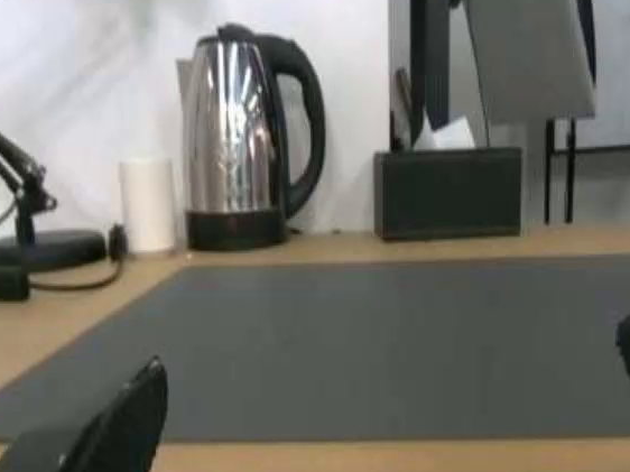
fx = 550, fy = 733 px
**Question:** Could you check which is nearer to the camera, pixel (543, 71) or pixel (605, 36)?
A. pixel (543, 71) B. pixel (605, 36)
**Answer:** A

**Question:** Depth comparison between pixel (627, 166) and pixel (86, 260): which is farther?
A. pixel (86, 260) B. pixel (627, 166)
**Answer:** B

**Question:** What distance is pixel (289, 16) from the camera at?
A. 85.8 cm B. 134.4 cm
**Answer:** A

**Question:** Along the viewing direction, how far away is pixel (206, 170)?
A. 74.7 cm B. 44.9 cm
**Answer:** A

